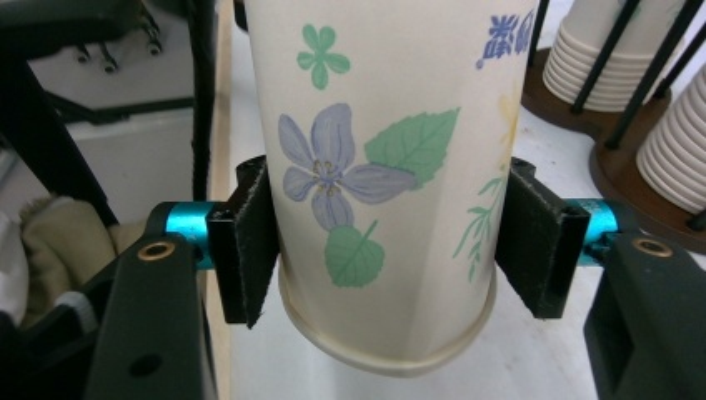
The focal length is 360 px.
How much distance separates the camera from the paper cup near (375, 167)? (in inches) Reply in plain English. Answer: The photo places the paper cup near (375, 167) at a depth of 3 in.
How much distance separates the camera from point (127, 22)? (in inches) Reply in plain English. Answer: The photo places point (127, 22) at a depth of 13 in.
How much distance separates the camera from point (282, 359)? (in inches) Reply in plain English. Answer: The photo places point (282, 359) at a depth of 7 in.
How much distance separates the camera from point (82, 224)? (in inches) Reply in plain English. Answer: The photo places point (82, 224) at a depth of 13 in.
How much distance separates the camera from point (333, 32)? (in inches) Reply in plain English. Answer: The photo places point (333, 32) at a depth of 2 in.
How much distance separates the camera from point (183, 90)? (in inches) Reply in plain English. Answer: The photo places point (183, 90) at a depth of 68 in.
